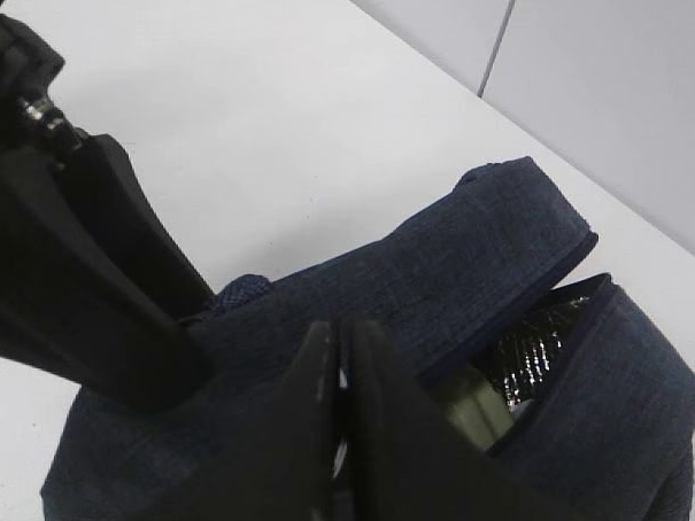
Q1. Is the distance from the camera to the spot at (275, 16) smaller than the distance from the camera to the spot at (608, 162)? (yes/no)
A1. no

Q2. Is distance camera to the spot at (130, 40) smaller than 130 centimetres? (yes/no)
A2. yes

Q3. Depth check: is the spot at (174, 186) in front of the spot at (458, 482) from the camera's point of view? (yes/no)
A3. no

